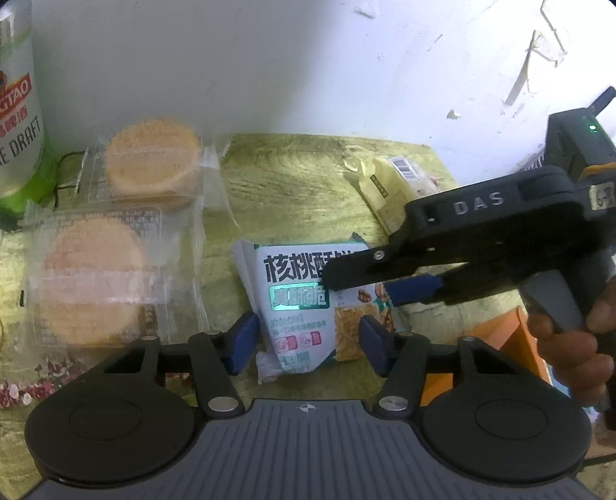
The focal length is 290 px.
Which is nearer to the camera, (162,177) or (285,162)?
(162,177)

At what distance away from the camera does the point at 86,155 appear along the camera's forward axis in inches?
6.96

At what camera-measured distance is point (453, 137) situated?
38.4cm

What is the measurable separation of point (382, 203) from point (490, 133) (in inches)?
13.59

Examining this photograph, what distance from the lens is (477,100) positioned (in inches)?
12.38

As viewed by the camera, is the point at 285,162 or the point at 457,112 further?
the point at 457,112

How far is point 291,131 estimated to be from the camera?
0.274 meters

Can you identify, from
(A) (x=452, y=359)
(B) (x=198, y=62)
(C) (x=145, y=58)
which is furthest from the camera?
(B) (x=198, y=62)

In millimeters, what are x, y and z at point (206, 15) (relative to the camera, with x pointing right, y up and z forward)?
(-68, 159, 134)

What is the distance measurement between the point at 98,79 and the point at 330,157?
0.733 feet

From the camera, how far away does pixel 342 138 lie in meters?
0.304

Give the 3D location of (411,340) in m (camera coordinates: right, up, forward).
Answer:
(0.036, -0.031, 0.093)

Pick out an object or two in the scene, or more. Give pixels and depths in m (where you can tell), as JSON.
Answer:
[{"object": "white wall", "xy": [270, 58], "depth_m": 0.188}, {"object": "yellow-green wood-print table", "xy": [293, 181], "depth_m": 0.243}, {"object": "walnut biscuit packet", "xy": [304, 304], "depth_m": 0.155}, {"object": "green beer can", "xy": [19, 115]}]

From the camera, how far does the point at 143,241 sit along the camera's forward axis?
0.419 feet

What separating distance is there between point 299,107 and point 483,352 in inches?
9.81

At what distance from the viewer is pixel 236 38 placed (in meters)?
0.161

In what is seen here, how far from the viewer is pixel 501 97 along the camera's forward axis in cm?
32.0

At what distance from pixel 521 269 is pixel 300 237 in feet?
0.500
